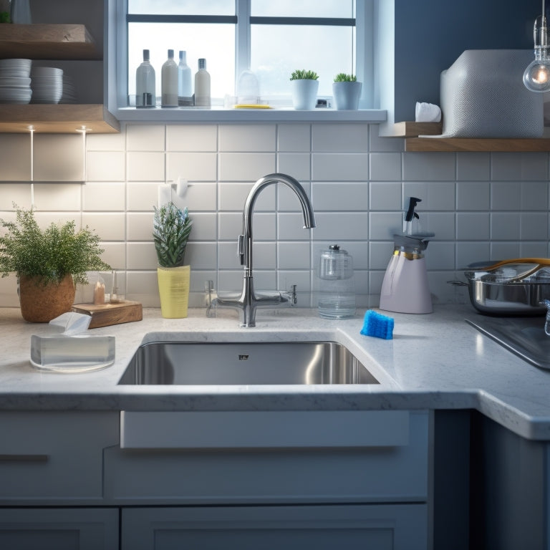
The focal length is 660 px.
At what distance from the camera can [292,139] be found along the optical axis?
2.05 meters

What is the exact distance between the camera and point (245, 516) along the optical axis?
117 cm

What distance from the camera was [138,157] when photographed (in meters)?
2.03

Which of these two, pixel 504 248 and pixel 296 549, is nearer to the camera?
pixel 296 549

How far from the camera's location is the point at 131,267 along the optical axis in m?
2.06

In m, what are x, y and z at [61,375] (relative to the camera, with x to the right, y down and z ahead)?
(-0.41, 0.19, 1.27)

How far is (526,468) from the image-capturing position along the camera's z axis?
103 cm

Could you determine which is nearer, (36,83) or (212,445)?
(212,445)

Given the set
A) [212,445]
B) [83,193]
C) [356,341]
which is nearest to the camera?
[212,445]

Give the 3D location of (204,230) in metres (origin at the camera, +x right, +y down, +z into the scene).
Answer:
(-0.22, -0.14, 2.06)

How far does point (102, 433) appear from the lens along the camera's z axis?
116 cm

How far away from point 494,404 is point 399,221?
3.52 ft

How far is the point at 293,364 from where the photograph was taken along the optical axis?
1.75 m

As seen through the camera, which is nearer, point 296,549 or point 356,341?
point 296,549

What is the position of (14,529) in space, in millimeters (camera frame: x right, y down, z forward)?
(-459, 448, 1165)

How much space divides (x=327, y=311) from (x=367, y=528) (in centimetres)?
80

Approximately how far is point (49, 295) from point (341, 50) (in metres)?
1.19

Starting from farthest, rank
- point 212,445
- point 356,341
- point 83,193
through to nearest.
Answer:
point 83,193 > point 356,341 > point 212,445

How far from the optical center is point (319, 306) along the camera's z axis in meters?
1.96

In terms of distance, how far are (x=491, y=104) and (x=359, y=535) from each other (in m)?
1.17

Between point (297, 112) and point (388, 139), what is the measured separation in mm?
300

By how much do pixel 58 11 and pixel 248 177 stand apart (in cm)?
73

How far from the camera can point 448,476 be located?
1.20 metres
